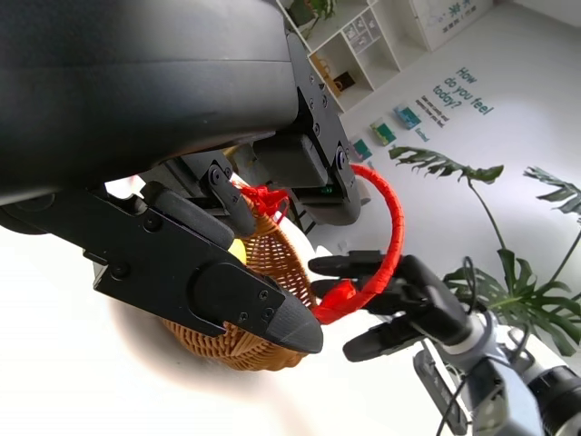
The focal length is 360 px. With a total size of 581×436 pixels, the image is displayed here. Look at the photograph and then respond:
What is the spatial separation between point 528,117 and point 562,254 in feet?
3.960

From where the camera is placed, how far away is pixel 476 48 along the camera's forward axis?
11.598ft

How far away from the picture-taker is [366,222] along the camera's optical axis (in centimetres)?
334.0

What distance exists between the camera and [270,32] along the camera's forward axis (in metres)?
0.087

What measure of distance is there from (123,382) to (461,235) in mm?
2880

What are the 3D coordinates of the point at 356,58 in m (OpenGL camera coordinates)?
(0.674, 1.772, -3.978)

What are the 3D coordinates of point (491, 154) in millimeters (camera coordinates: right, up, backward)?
(1606, 518, -2929)

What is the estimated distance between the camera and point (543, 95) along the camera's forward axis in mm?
2904

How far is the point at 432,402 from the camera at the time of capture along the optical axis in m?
0.886

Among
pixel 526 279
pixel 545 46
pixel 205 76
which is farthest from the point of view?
pixel 545 46

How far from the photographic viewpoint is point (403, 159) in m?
2.208

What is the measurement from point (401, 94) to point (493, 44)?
36.98 inches

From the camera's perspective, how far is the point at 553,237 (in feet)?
7.872

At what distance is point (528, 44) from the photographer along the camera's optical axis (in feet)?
10.537

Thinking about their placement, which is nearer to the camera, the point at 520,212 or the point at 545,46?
the point at 520,212

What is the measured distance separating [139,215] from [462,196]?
3153 millimetres

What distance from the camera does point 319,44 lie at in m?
3.782

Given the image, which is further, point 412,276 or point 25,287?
point 412,276

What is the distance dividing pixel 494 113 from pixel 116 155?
142.19 inches

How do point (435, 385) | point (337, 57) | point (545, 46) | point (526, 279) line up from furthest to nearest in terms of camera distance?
point (337, 57) → point (545, 46) → point (526, 279) → point (435, 385)

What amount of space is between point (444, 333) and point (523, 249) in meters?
2.586

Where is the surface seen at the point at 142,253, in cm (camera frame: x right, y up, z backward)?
(-3.8, -0.9, -8.9)

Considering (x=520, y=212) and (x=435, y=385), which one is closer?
(x=435, y=385)
